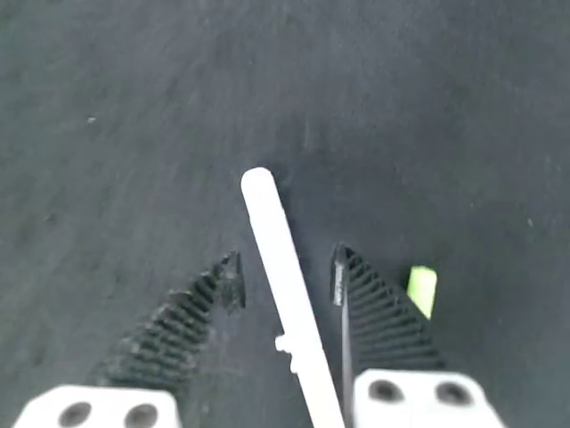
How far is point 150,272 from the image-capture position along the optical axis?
0.15 m

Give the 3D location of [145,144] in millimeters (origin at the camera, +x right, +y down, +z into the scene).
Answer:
(-47, -22, 141)

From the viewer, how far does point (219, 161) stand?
14.6cm

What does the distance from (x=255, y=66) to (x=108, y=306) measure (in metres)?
0.10

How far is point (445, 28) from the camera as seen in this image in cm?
14.6

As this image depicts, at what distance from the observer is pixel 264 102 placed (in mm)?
144

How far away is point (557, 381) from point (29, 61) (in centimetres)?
24.9

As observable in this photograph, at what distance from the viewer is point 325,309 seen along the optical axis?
0.16m

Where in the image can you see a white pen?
[267, 223]

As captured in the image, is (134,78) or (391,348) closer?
(391,348)

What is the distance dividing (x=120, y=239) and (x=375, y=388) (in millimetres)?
106

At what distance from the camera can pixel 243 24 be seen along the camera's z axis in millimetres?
138

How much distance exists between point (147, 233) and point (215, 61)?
0.07 metres

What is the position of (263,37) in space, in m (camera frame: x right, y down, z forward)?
(-0.006, -0.059, 0.139)

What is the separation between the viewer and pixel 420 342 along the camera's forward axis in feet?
0.30

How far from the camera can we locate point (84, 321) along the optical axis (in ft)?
0.50

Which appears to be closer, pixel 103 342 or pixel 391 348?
pixel 391 348
